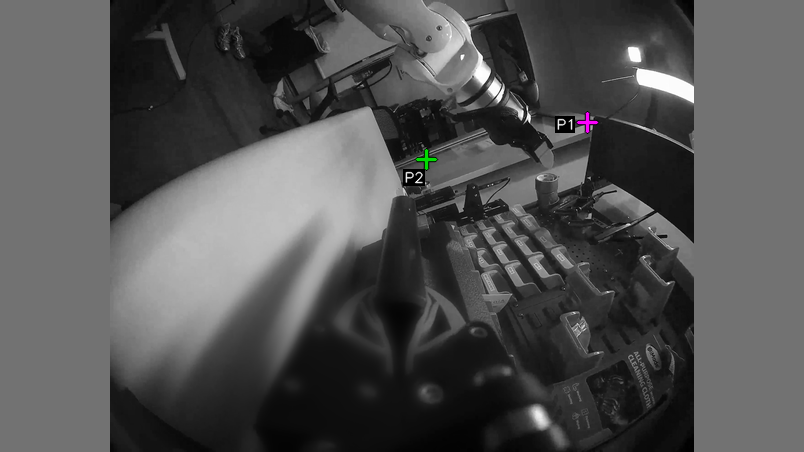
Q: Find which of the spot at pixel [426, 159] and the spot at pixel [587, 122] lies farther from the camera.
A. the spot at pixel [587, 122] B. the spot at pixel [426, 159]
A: B
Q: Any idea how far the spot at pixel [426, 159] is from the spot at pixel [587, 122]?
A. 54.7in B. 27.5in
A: A
